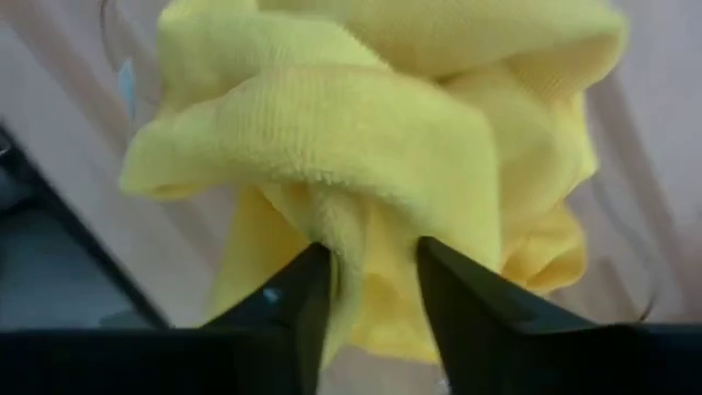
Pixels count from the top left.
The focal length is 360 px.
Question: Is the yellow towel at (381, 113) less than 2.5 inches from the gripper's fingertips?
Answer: Yes

